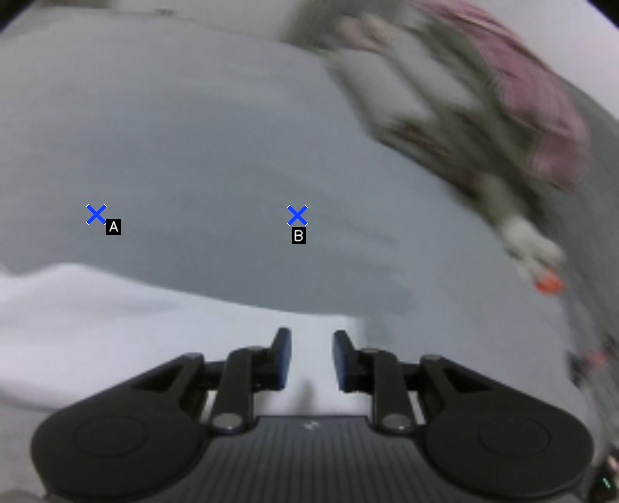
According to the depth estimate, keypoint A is 211mm from the camera.
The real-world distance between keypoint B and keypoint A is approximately 222mm.
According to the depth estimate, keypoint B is 336mm from the camera.
